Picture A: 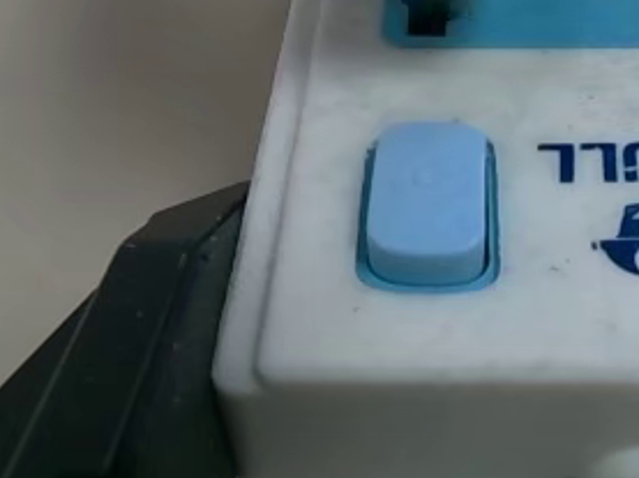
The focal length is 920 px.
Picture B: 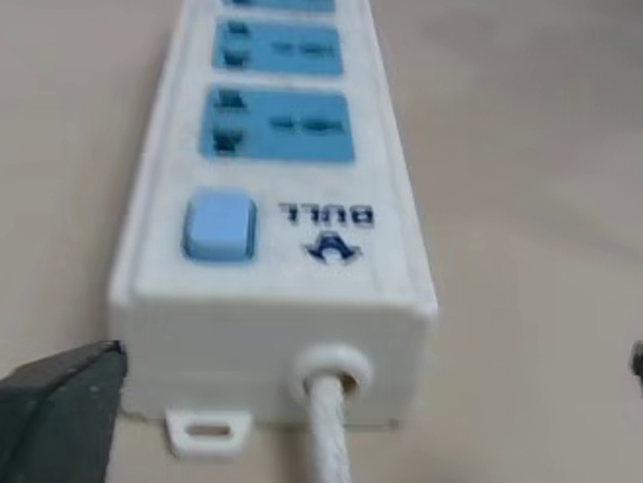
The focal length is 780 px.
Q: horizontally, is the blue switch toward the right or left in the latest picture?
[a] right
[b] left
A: b
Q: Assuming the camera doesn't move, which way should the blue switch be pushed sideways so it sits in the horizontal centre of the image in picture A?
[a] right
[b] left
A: b
